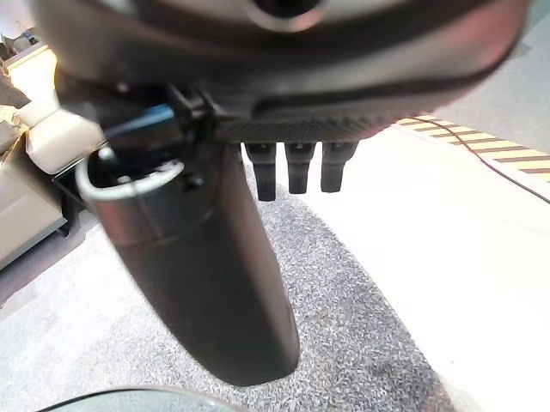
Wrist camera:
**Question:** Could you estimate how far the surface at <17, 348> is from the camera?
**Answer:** 67 cm

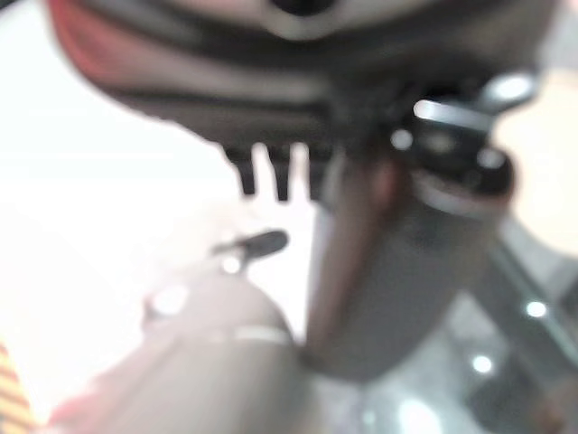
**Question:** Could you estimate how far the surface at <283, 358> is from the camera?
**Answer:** 17 cm

